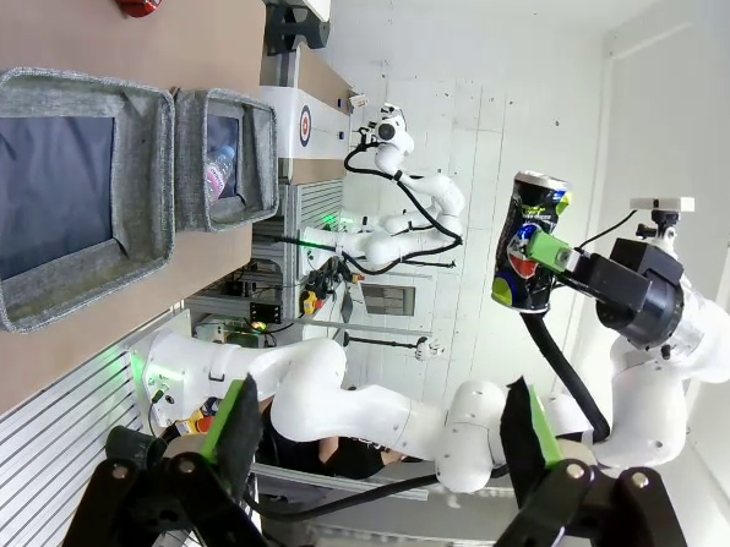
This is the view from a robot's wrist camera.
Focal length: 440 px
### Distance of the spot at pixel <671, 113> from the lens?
204 cm, roughly.

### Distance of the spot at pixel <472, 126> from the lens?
314 cm, roughly.

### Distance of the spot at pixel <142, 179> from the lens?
51 cm, roughly.

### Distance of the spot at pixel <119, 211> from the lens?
51 cm, roughly.

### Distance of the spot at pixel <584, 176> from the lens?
306 cm, roughly.

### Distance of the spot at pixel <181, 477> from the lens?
9 cm, roughly.

